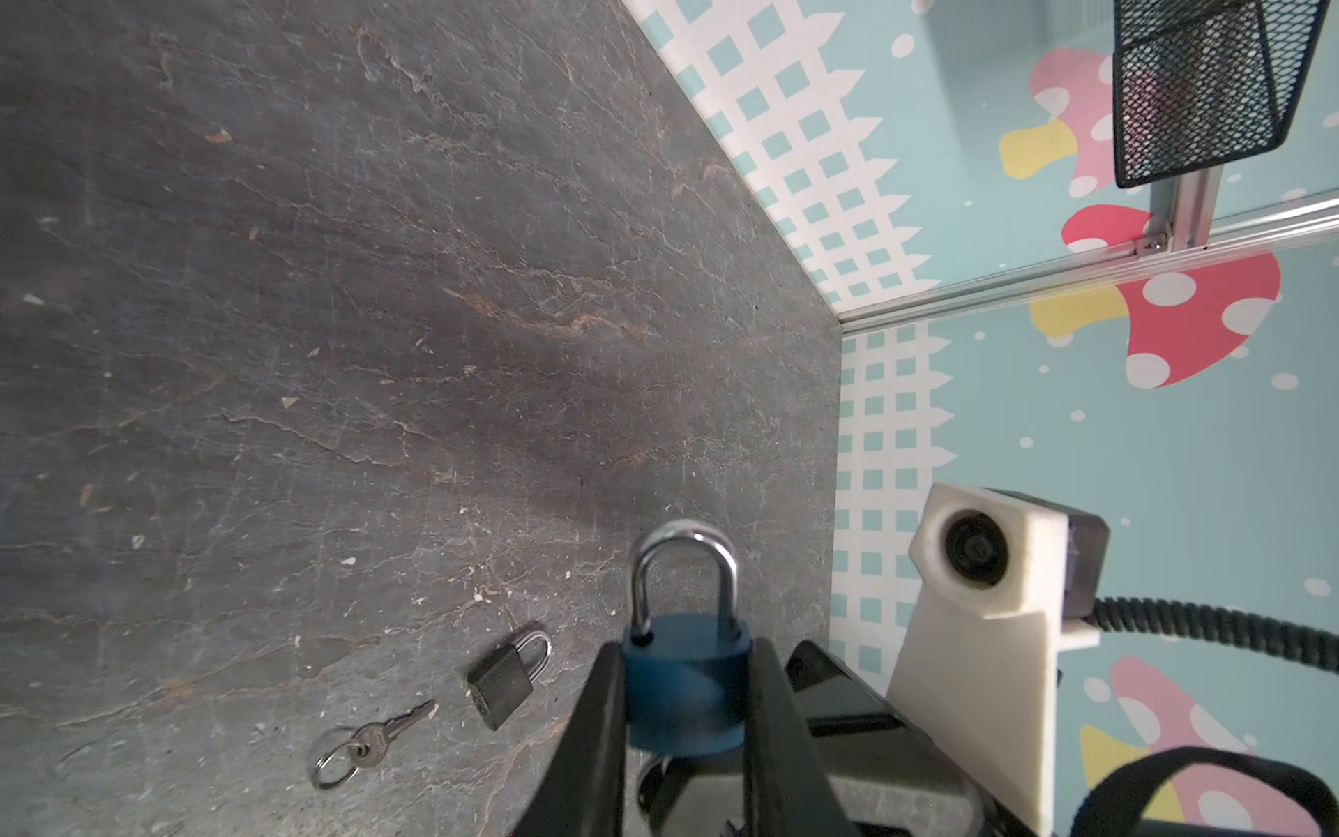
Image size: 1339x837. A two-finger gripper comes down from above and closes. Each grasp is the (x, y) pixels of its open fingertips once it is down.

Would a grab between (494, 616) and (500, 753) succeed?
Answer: Yes

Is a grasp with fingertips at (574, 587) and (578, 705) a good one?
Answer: No

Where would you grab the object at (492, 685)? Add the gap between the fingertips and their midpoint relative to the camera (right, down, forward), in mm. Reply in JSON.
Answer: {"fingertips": [[497, 629], [529, 707]], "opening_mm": 53, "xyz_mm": [-100, 150, 282]}

